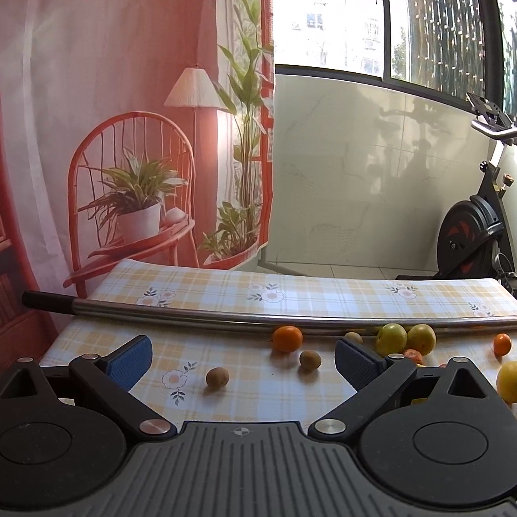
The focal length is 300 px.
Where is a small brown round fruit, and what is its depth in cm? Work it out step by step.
Location: (218, 378)
Edge pixels: (206, 383), (228, 372)
Size in pixels = sqrt((228 - 206)^2 + (383 - 372)^2) = 25 px
Actual size: about 2.8 cm
Distance = focal length * actual size / size in pixels = 300 * 2.8 / 25 = 33.6 cm
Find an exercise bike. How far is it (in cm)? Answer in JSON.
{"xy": [474, 239], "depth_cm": 101.7}
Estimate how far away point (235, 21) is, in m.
0.743
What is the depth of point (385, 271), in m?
1.545
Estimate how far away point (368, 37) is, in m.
1.080
